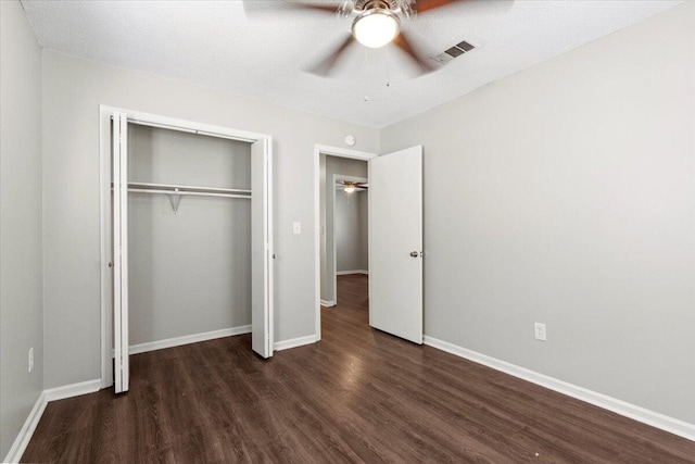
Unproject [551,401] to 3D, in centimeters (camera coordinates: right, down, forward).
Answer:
(144, 120, 235)

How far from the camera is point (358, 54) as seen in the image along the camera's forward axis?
8.02 feet

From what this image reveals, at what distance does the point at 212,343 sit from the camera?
3586mm

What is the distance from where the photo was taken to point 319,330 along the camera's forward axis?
3.68 meters

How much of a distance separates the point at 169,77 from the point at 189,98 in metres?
0.21

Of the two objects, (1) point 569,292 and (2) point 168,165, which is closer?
(1) point 569,292

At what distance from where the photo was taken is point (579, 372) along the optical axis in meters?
2.39

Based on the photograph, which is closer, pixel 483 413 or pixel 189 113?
pixel 483 413

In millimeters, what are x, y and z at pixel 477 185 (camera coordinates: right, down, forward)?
(1210, -435, 3100)

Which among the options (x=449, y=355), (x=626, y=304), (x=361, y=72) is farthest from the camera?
(x=449, y=355)

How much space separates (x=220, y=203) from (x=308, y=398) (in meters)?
2.38

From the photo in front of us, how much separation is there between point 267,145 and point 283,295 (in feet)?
4.97

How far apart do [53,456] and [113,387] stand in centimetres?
82

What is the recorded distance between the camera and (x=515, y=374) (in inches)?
109

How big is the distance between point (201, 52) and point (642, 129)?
3.03m

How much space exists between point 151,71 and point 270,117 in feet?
3.53

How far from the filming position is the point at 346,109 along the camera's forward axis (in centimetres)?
355

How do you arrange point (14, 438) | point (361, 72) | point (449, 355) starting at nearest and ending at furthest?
1. point (14, 438)
2. point (361, 72)
3. point (449, 355)

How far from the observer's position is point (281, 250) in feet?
11.3

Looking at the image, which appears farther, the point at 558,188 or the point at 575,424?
the point at 558,188

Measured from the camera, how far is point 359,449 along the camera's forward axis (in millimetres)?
1854

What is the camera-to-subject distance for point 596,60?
7.54 feet

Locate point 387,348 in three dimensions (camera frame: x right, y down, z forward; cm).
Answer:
(41, 120, 343)
